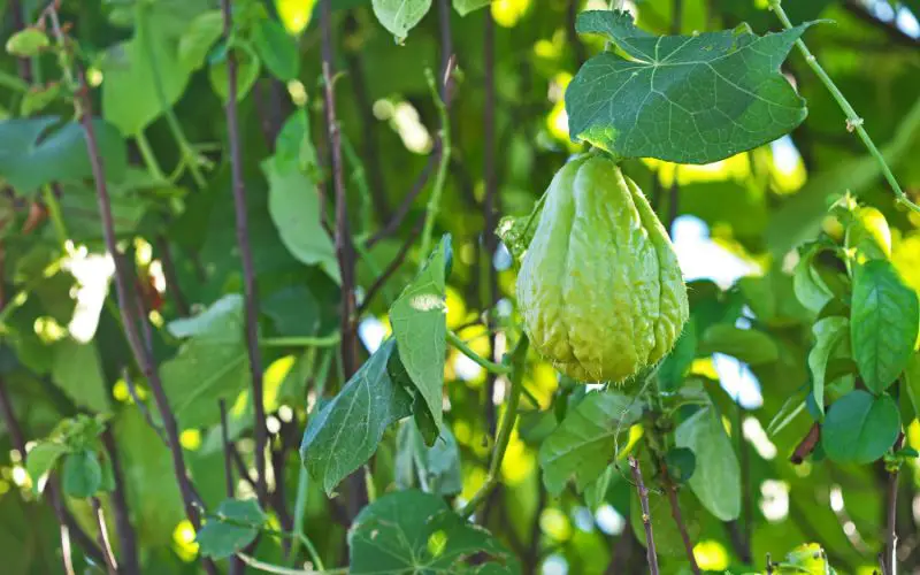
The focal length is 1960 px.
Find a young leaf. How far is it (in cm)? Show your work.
Location: (683, 91)
Opposite edges: (566, 91), (803, 100)
Apparent span = sqrt((803 - 566)^2 + (100 - 91)^2) = 237 px
Real span ≈ 13.3 cm
Depth = focal length * real span / apparent span = 1960 * 13.3 / 237 = 110.0 cm
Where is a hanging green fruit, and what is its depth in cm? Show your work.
Location: (600, 275)
Opposite edges: (587, 155), (612, 381)
Apparent span = sqrt((612 - 587)^2 + (381 - 155)^2) = 227 px
Real span ≈ 12.7 cm
Depth = focal length * real span / apparent span = 1960 * 12.7 / 227 = 109.7 cm
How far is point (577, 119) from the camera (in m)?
1.09
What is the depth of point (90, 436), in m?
1.51
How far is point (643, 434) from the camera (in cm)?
134.4
